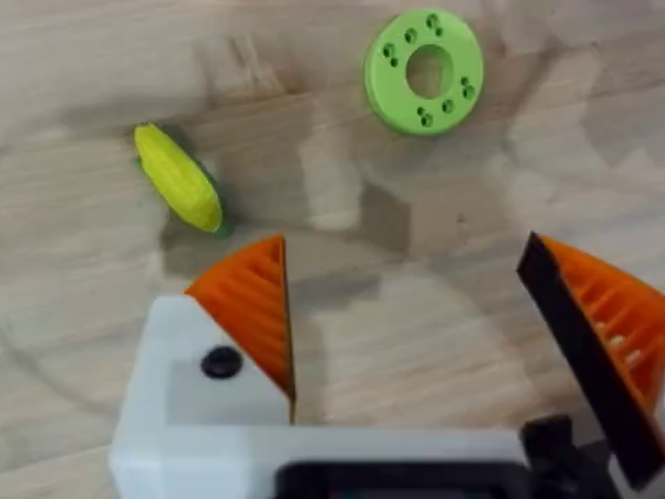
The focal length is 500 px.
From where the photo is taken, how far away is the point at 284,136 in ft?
1.12

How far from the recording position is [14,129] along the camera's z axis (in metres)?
0.30

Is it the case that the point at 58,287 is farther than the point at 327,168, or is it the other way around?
the point at 327,168

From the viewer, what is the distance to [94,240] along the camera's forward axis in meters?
0.31

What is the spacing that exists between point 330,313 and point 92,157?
188 millimetres

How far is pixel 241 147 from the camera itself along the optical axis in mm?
335

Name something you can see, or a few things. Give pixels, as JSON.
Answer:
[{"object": "yellow vegetable", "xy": [176, 176]}]

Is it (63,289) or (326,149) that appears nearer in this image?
(63,289)

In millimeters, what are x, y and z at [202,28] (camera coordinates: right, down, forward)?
(-86, -146, 328)

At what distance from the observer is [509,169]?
1.274ft

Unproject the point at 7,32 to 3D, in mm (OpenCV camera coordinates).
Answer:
(-200, -134, 295)

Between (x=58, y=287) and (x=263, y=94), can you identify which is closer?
(x=58, y=287)

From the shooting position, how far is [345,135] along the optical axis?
0.35 meters

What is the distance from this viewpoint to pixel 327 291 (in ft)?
1.15

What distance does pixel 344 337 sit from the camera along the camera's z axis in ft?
1.16

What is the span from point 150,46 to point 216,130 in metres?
0.07

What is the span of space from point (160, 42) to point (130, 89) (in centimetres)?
3.6

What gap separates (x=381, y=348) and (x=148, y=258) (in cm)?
17.2
